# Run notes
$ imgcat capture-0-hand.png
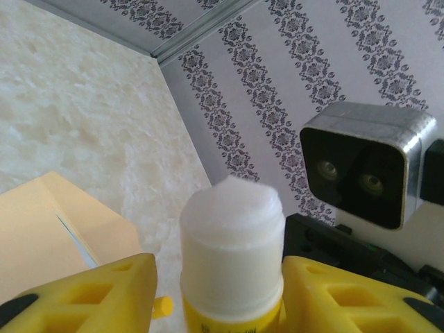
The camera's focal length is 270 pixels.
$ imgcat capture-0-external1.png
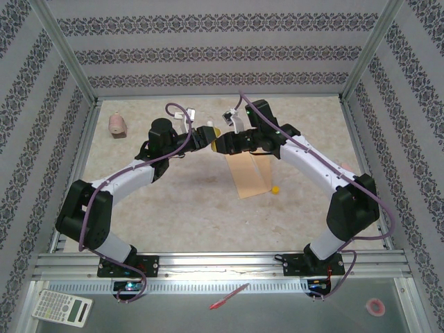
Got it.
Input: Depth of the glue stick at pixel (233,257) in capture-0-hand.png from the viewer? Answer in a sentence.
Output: It's about 0.053 m away.
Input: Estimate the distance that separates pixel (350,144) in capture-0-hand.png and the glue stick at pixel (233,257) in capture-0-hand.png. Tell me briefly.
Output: Looks like 0.068 m.
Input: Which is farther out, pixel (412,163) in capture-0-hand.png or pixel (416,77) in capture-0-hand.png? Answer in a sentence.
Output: Pixel (416,77) in capture-0-hand.png is the farther one.
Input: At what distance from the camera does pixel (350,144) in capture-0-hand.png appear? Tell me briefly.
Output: 0.097 m or so.
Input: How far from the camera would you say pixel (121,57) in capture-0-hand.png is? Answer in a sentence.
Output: The depth is 0.569 m.
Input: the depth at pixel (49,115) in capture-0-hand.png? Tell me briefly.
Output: Close to 0.351 m.
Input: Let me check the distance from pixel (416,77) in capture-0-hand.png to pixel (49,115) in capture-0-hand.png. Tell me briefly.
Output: Straight line: 0.694 m.
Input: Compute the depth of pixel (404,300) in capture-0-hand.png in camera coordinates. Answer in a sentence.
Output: The camera is 0.063 m from pixel (404,300) in capture-0-hand.png.
